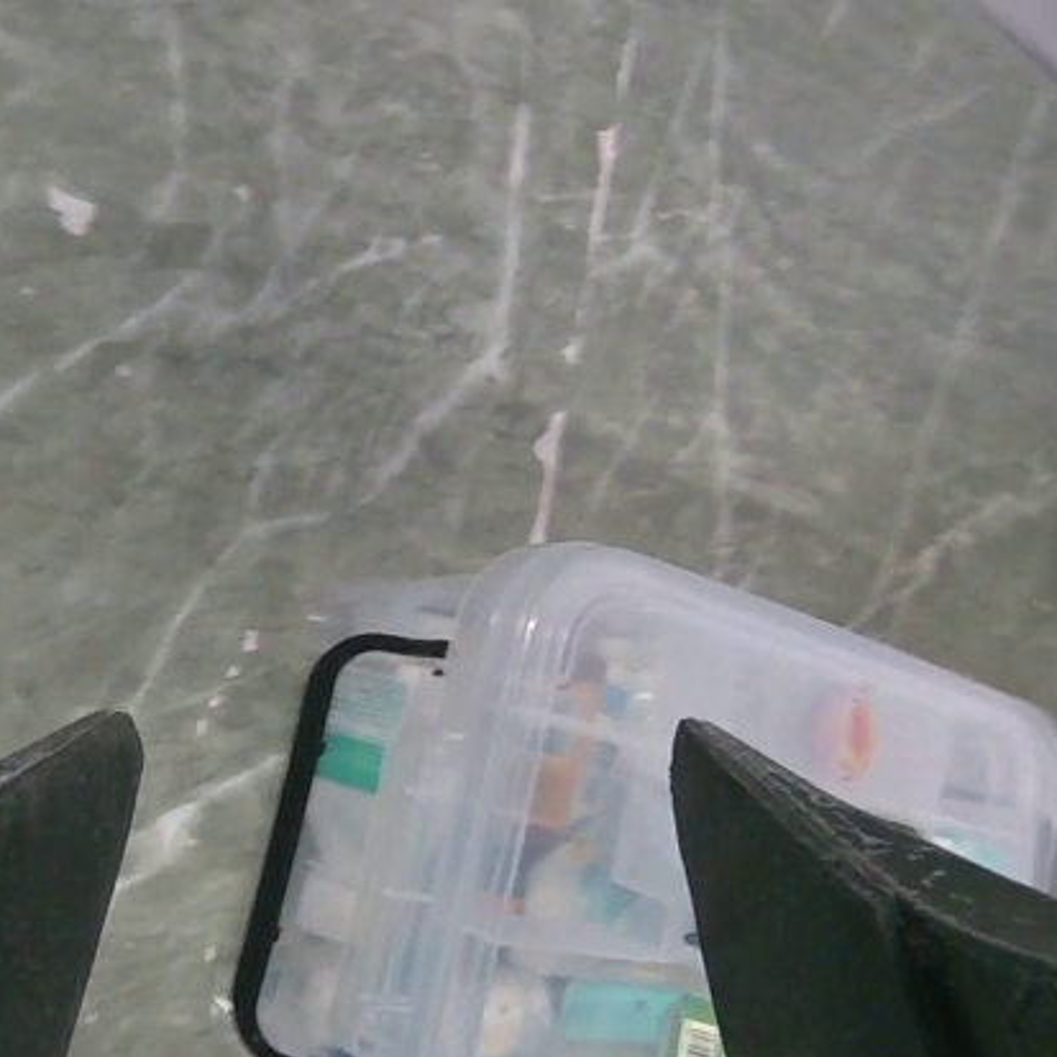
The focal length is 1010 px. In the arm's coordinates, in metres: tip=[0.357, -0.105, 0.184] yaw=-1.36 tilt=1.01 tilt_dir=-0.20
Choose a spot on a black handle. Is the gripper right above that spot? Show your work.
Black handle: pixel (264, 927)
Spot straight below the gripper: (142, 694)
Offset right in the picture ≈ 0.039 m
Offset up in the picture ≈ -0.075 m
Picture right, in the arm's axes = (cos(yaw), sin(yaw)) = (cos(-1.36), sin(-1.36)) = (0.209, -0.978)
Picture up, in the arm's axes = (-sin(yaw), cos(yaw)) = (0.978, 0.209)
Move = offset right * picture right + offset up * picture up = 0.039 * (0.209, -0.978) + (-0.075) * (0.978, 0.209) = (-0.065, -0.054) m
Target = tip + move = (0.357, -0.105) + (-0.065, -0.054) = (0.292, -0.159) m
Length of the move = sqrt((-0.065)^2 + (-0.054)^2) = 0.085 m
Lined up (within 0.02 m)? 0.085 >= 0.02, so no
